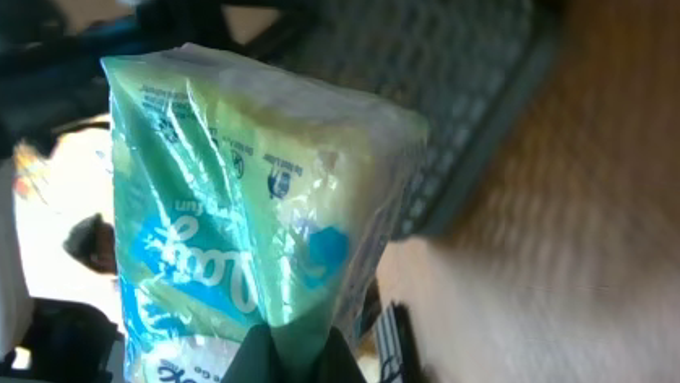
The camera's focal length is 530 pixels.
Measure the pack located at (249, 228) to the surface at (469, 64), straight line.
=> 51.1 cm
I'd like the distance from the camera to the surface at (474, 263).
=> 61.2 cm
need distance the surface at (474, 263) to the surface at (159, 171)
=> 55.4 cm
Can you tell how far the pack located at (249, 228) is from the camera?
=> 8.6 cm
please estimate depth for the surface at (31, 88)
=> 30.1 cm
camera to the surface at (159, 171) distance pls
=> 9.6 cm
